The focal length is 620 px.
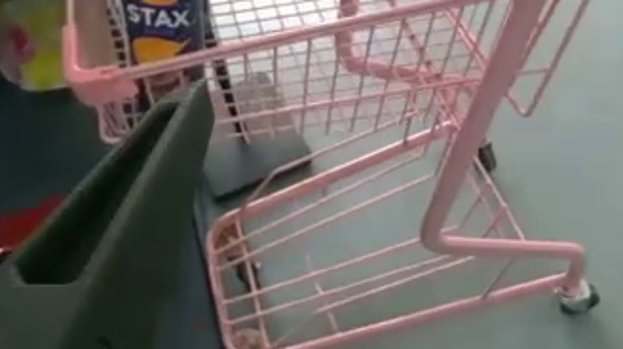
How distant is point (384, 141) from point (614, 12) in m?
0.768

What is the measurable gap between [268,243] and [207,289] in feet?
0.592

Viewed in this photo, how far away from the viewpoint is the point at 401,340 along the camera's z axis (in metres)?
1.120

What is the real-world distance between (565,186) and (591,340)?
0.331 metres

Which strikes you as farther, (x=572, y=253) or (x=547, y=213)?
(x=547, y=213)

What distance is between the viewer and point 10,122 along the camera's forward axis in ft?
2.650

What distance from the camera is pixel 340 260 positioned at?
1.209m

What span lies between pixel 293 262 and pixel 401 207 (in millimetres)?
242

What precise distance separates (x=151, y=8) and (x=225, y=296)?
693 millimetres

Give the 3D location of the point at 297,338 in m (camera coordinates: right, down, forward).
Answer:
(-0.018, 0.282, 1.111)

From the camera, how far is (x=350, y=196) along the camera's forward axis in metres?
1.288

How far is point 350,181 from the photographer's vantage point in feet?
4.289

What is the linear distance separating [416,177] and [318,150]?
0.772ft

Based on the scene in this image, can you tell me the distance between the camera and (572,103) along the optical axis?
1387 mm

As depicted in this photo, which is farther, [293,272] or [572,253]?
[293,272]

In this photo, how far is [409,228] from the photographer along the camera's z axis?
1.234m

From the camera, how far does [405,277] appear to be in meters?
1.156

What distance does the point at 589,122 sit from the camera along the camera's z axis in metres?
1.349

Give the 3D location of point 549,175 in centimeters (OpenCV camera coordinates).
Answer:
(51.3, 0.5, 128.4)

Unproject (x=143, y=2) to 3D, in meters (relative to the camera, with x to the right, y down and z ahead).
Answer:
(-0.135, -0.142, 0.527)
